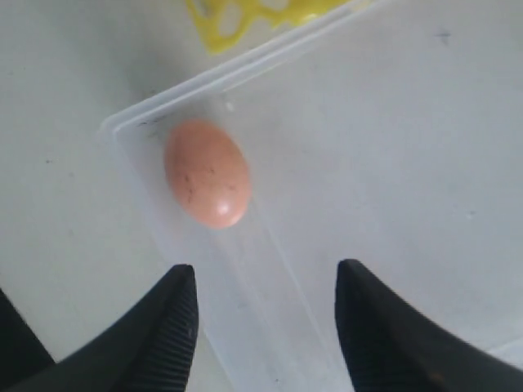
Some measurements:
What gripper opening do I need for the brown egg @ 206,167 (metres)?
0.038 metres
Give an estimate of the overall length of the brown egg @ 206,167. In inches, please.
2.2 inches
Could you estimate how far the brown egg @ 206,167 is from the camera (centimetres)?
18.9 centimetres
